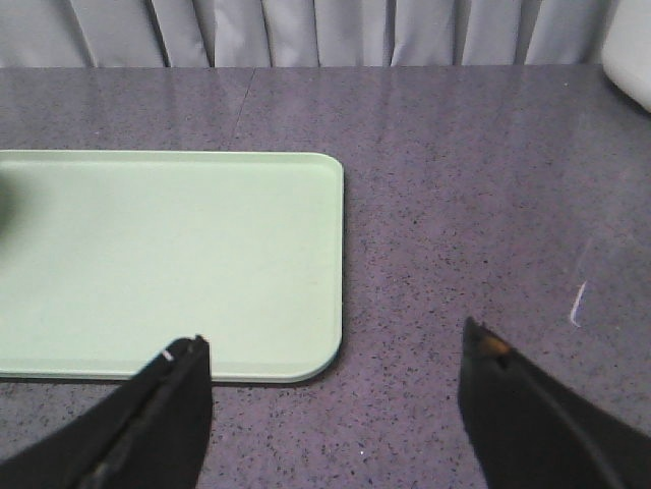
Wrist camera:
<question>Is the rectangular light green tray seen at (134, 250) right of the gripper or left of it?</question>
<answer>Confirmed: left.</answer>
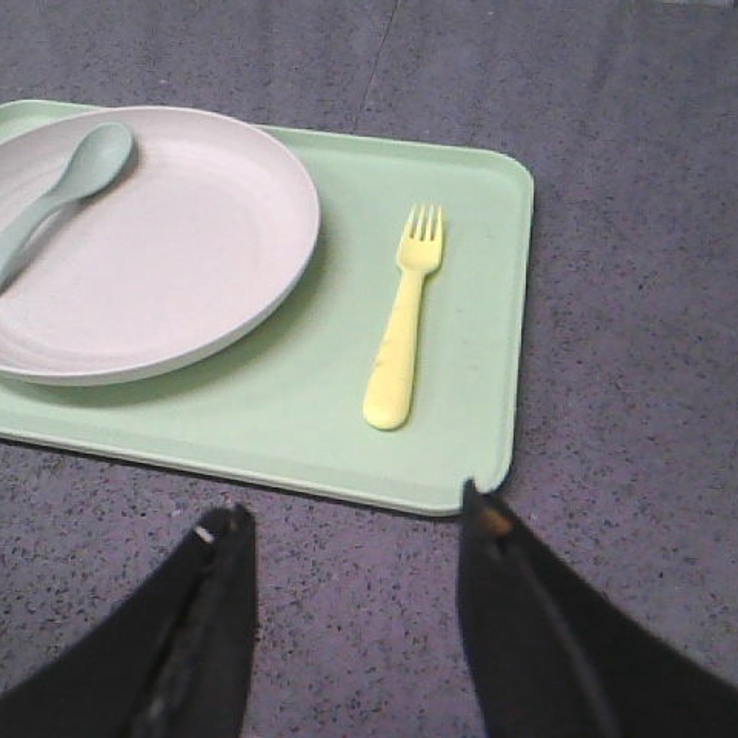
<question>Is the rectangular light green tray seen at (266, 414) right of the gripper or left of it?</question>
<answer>Confirmed: left.</answer>
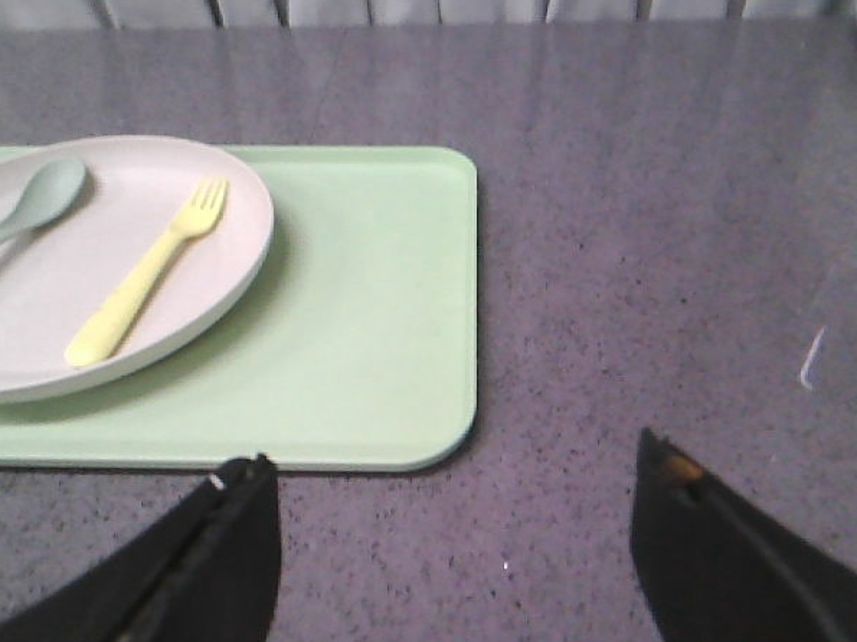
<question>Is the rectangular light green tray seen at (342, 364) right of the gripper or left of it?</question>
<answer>Confirmed: left.</answer>
